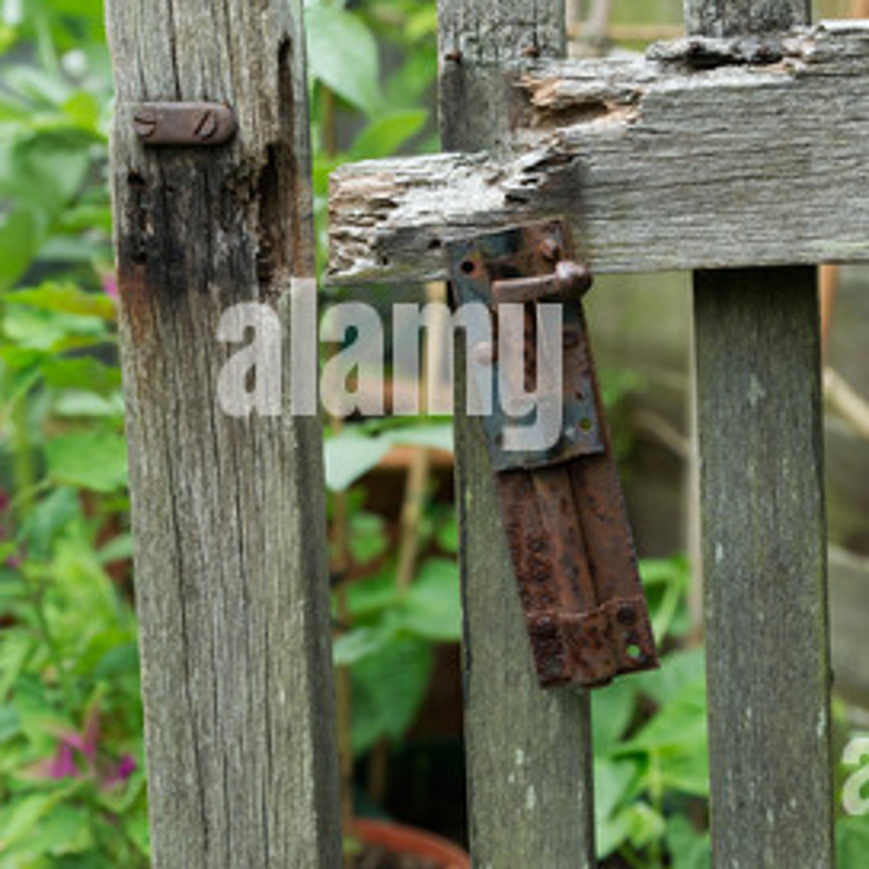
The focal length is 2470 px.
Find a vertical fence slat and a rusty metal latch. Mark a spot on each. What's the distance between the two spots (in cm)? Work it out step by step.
Vertical fence slat: pixel (758, 458), depth ≈ 89.2 cm
Rusty metal latch: pixel (554, 455), depth ≈ 88.0 cm
Gap across the image ≈ 7.5 cm
Depth gap = 89.2 - 88.0 = 1.2 cm
Straight-line distance = √(gap across the image² + depth gap²) = √(7.5² + 1.2²) = 7.6 cm
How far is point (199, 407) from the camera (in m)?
0.900
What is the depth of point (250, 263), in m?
0.887
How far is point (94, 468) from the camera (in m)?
1.144
